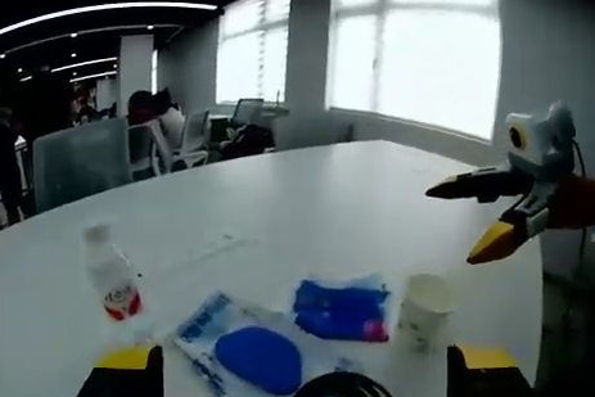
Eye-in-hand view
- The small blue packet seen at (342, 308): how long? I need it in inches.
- about 5.1 inches
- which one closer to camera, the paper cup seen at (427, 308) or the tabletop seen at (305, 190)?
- the paper cup
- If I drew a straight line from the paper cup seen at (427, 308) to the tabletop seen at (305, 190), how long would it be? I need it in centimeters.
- about 58.4 centimeters
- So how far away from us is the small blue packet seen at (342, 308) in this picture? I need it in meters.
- about 0.360 meters
